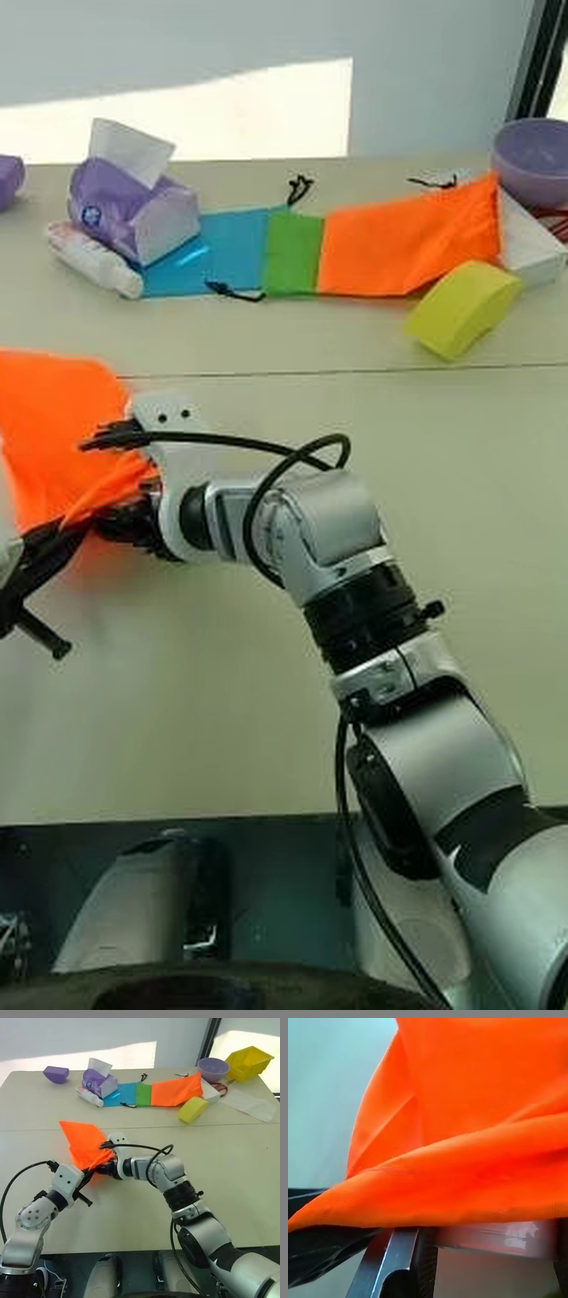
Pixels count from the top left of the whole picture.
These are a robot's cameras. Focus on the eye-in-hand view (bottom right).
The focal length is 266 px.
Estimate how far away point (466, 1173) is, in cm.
6.6
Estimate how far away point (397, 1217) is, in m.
0.07
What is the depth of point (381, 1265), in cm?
6.2
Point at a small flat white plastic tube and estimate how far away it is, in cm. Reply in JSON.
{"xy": [497, 1237], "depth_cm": 7.3}
